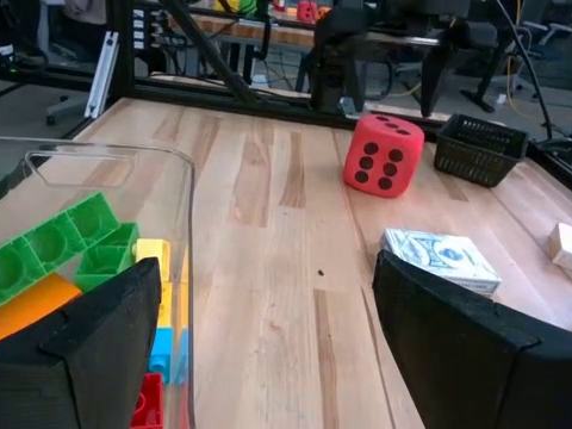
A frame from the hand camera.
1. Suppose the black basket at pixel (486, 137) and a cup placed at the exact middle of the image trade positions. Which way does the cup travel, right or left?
Right
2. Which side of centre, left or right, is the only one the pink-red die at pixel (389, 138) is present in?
Right
